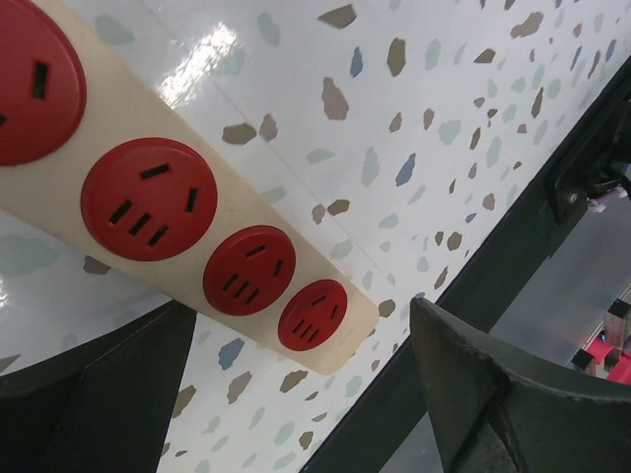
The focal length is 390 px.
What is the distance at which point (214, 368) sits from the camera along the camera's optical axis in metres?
0.192

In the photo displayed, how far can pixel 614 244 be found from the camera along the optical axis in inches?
21.25

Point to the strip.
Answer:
[360,320]

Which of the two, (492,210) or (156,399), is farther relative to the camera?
(492,210)

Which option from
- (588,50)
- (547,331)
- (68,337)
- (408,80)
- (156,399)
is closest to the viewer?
(156,399)

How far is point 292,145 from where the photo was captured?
16.4 centimetres

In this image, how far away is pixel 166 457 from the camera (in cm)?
19.8

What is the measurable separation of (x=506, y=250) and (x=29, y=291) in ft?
1.073

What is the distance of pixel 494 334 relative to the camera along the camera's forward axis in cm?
39.3

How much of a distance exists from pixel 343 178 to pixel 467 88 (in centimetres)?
9.5

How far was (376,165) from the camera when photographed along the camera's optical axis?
0.652ft

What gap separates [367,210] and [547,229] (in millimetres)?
243

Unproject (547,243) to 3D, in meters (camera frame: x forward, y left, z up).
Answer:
(0.376, -0.223, -0.004)

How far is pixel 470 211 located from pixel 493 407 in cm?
21.6

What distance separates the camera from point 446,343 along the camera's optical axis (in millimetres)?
106

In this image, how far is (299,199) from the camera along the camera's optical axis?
179 millimetres

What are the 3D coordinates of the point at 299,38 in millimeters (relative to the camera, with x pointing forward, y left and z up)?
(146, 9, 77)

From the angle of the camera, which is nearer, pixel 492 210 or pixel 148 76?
pixel 148 76
